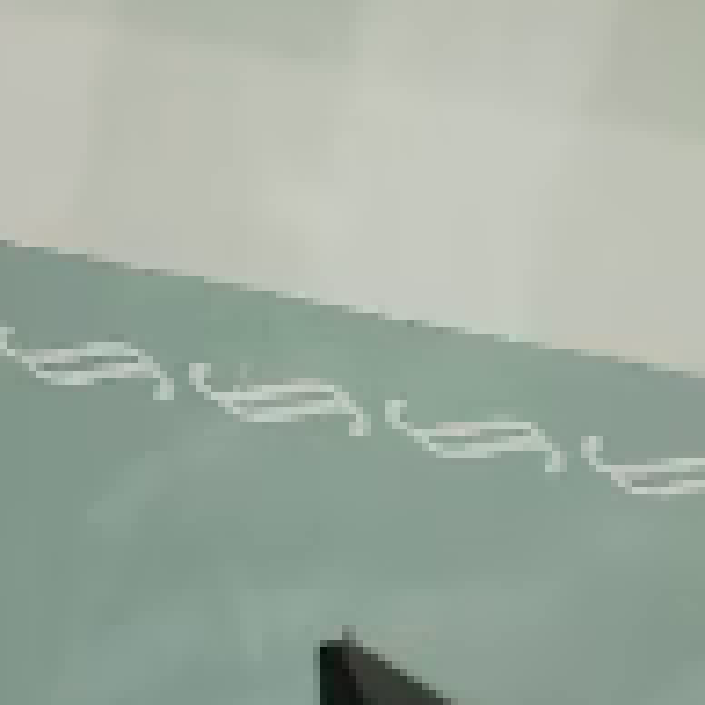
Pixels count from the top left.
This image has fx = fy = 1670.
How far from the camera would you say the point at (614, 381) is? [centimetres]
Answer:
Looks like 30.4 cm.
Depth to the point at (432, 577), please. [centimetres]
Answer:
The point at (432, 577) sits about 31.5 cm away.
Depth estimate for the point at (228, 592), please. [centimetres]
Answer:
It's 31.2 cm away.
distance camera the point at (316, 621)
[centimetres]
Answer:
Close to 31.6 cm.
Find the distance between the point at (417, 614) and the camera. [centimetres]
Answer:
31.7 cm from the camera.
